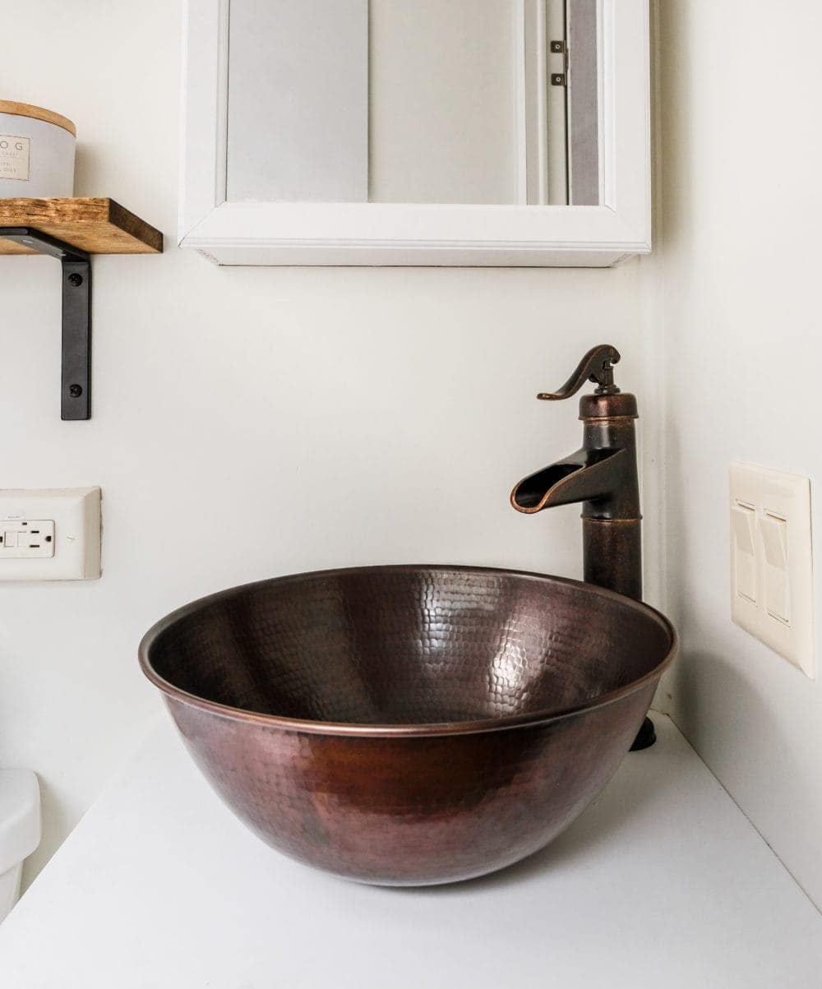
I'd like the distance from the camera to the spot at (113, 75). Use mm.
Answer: Depth: 937 mm.
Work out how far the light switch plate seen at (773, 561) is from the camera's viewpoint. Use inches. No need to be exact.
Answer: Somewhere near 27 in.
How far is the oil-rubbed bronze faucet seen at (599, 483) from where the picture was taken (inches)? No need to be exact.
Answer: I'd estimate 32 in.
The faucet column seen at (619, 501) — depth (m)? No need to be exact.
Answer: About 0.84 m from the camera.
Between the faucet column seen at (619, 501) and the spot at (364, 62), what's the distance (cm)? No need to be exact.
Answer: 43 cm
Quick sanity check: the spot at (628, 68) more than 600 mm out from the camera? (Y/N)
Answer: Y
